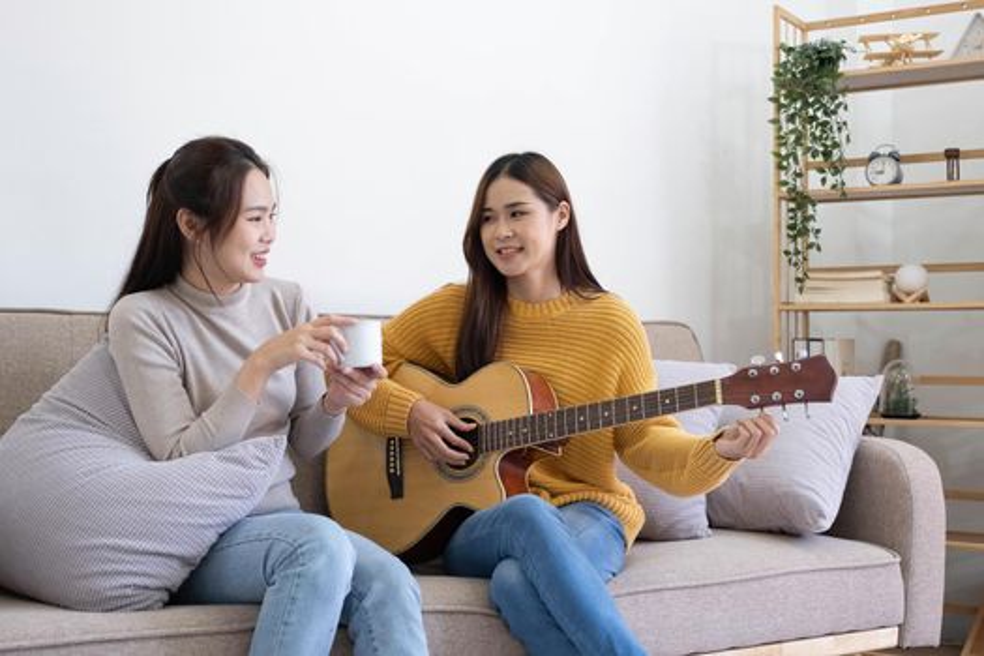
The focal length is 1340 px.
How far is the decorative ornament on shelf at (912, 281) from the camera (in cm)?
370.9
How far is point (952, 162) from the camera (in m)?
3.732
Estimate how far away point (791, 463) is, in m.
2.541
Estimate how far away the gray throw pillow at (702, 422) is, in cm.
249.6
